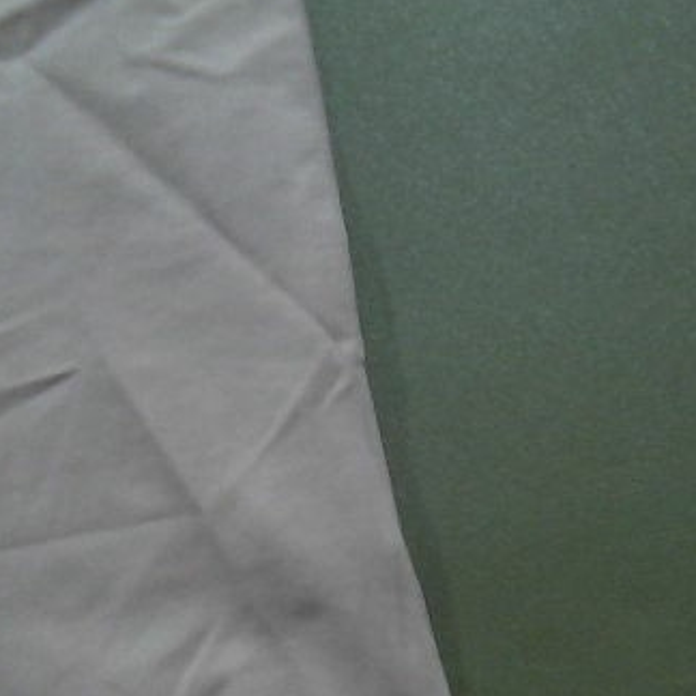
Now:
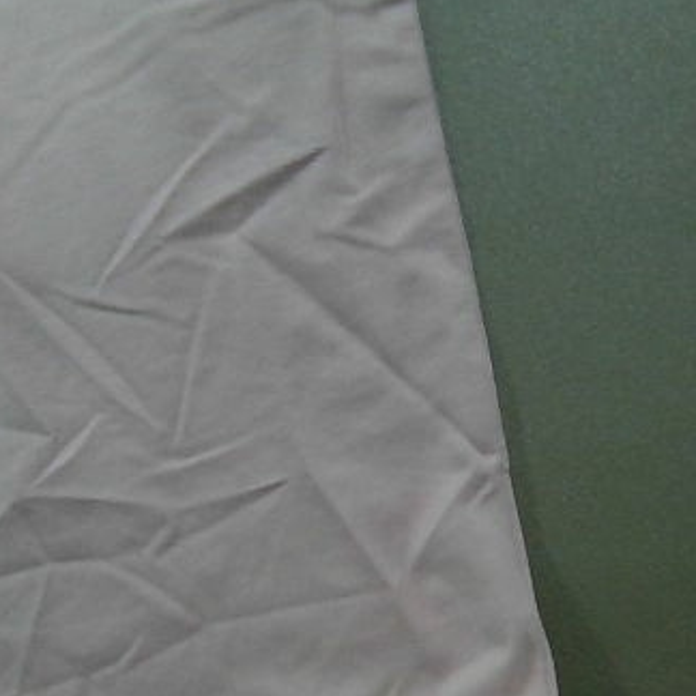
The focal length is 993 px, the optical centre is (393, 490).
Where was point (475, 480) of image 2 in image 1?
[324, 373]
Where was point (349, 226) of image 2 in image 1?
[168, 51]
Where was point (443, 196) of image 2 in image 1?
[290, 22]
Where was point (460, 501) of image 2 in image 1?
[303, 401]
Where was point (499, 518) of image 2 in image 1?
[353, 424]
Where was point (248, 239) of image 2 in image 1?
[38, 66]
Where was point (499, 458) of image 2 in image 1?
[354, 346]
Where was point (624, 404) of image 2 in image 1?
[510, 284]
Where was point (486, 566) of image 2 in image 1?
[333, 483]
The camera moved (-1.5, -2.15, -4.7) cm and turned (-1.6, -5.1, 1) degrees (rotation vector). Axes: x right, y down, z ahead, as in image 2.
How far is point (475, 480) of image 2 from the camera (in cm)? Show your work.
In image 1: (324, 373)
Lens distortion: small
With the camera's turn undone = (324, 373) rotated by (1.6, 5.1, -1) degrees = (410, 346)
Disparity in y = 346 − 480 = -134 px
Pixels from centre = 346 − 490 = -144 px
Depth = (focal length × move down − pixels from centre × move ahead) / disparity = (993 × (-2.15) − (-144) × (-4.7)) / (-134) = (-2134.95 − 676.8) / (-134) = -2811.75 / (-134) = 21.0 cm
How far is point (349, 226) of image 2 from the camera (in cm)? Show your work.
In image 1: (168, 51)
Lens distortion: small
With the camera's turn undone = (168, 51) rotated by (1.6, 5.1, -1) degrees = (249, 28)
Disparity in y = 28 − 226 = -198 px
Pixels from centre = 28 − 490 = -462 px
Depth = (focal length × move down − pixels from centre × move ahead) / disparity = (993 × (-2.15) − (-462) × (-4.7)) / (-198) = (-2134.95 − 2171.4) / (-198) = -4306.35 / (-198) = 21.7 cm
